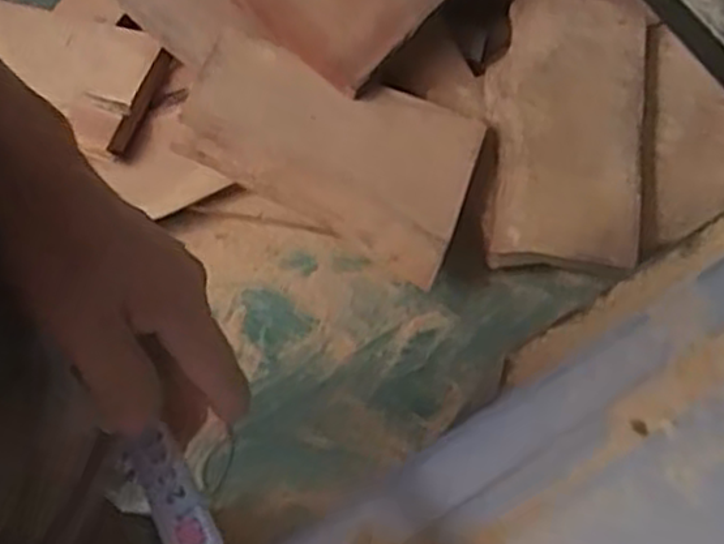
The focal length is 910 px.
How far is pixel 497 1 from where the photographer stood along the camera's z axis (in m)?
1.401

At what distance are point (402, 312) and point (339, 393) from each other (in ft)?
0.528

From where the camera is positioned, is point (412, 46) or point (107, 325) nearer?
point (107, 325)

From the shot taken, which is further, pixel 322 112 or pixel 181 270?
pixel 322 112

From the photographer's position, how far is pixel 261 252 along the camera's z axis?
4.862 feet

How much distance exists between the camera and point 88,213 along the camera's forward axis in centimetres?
39.8

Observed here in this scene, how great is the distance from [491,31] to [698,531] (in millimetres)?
1030

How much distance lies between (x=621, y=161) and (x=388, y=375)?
48.4 centimetres

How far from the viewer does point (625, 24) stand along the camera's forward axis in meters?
1.370

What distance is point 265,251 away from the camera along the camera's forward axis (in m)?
1.479

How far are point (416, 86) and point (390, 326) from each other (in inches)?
14.77

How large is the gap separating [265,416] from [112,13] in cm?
69.8

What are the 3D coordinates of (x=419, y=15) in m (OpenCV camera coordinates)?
(0.089, -0.400, 1.388)

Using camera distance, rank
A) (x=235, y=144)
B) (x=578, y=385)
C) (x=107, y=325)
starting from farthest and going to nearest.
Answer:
(x=235, y=144)
(x=578, y=385)
(x=107, y=325)

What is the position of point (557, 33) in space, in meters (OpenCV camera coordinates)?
(0.305, -0.372, 1.400)

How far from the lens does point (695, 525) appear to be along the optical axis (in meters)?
0.530

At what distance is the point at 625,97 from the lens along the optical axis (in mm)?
1387

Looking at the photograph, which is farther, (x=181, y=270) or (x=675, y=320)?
(x=675, y=320)

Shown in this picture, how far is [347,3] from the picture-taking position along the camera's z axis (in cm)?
137.0

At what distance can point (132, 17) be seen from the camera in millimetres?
1437

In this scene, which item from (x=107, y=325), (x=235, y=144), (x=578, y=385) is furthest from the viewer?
(x=235, y=144)

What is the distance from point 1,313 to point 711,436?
39.6 centimetres

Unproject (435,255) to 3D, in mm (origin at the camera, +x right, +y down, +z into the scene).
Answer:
(106, -27, 1346)
